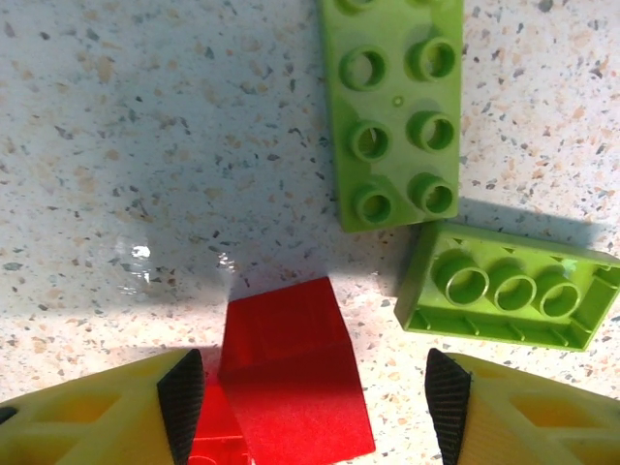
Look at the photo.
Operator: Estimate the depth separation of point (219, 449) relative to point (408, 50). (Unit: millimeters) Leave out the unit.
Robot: 21
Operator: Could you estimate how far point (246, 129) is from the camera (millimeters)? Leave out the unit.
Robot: 96
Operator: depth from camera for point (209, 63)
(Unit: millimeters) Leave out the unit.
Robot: 89
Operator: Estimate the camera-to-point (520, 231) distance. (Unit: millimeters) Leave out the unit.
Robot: 116
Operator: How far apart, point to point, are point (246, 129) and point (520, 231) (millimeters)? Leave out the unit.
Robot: 88
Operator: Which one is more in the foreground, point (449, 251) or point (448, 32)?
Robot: point (448, 32)
